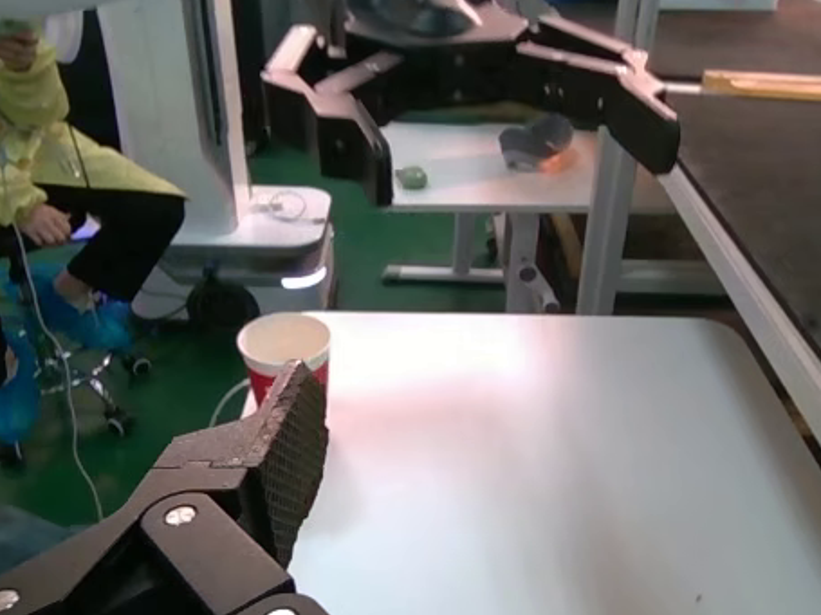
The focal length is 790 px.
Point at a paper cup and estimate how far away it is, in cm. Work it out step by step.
Pixel: (280, 338)
Edges: (246, 363), (330, 342)
Apparent size = sqrt((330 - 246)^2 + (363 - 342)^2) = 87 px
True size: about 7.7 cm
Distance from the camera = focal length * true size / apparent size = 790 * 7.7 / 87 = 69.9 cm
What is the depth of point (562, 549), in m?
0.662
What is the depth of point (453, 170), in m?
1.491
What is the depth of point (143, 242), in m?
1.827
